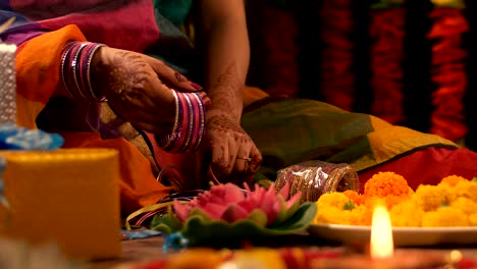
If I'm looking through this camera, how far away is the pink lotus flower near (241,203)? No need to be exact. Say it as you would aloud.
one hundred twenty-five centimetres
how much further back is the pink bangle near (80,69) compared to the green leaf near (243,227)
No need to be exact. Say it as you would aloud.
thirty-three centimetres
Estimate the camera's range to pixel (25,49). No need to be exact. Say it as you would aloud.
one hundred fifty-six centimetres
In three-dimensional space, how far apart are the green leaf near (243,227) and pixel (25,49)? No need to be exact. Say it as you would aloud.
forty-four centimetres
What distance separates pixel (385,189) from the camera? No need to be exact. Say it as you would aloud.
one hundred thirty-nine centimetres
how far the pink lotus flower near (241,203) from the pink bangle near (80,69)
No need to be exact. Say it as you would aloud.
forty centimetres
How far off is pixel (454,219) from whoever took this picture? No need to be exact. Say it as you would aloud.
one hundred twenty-seven centimetres
